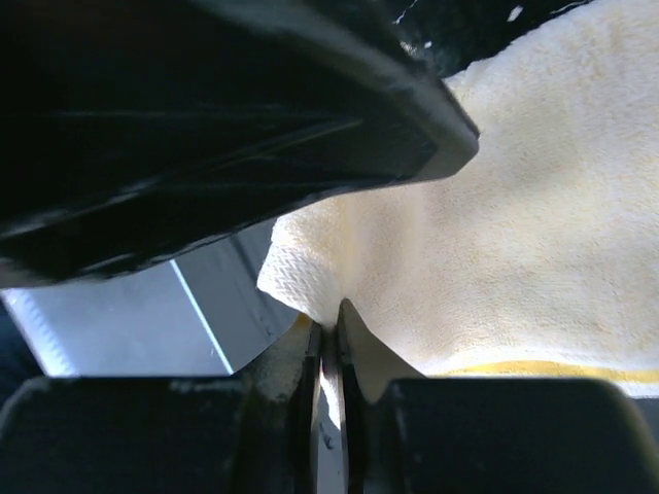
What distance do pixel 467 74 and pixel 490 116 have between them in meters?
0.017

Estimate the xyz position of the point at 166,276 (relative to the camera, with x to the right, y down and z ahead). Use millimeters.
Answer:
(-125, 19, 300)

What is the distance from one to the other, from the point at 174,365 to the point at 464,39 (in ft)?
1.072

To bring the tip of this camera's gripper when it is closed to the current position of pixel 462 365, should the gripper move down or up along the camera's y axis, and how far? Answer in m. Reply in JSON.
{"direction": "down", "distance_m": 0.031}

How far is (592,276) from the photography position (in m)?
0.141

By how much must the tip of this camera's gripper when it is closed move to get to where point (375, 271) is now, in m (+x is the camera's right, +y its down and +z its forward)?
(0.020, -0.011, 0.029)

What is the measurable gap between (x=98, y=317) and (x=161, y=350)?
102mm

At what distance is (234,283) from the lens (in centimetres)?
25.8

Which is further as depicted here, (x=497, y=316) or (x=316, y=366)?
(x=497, y=316)

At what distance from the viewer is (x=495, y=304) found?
0.531ft

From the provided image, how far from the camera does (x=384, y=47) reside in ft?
0.154

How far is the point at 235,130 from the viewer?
0.055 meters

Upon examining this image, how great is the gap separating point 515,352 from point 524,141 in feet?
0.276

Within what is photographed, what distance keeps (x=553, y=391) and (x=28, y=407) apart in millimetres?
43

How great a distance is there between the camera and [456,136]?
0.071m

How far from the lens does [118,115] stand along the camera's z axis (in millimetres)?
50

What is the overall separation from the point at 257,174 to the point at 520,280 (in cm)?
12.3

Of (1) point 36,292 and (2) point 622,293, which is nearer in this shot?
(2) point 622,293

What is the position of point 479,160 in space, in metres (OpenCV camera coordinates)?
(0.052, -0.033, 0.144)

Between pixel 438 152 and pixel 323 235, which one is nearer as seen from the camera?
pixel 438 152

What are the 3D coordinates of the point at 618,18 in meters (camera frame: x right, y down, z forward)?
(0.078, -0.064, 0.110)

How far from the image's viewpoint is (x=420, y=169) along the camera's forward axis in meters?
0.080

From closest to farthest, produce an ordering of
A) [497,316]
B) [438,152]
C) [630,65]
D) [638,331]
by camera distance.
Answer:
[438,152], [630,65], [638,331], [497,316]

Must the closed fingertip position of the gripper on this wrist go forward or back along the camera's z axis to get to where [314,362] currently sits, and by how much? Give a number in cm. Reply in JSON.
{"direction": "back", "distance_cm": 6.3}

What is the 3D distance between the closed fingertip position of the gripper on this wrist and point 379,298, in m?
0.041

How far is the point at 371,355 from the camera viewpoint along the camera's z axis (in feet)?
0.290

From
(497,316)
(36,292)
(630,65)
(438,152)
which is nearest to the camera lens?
(438,152)
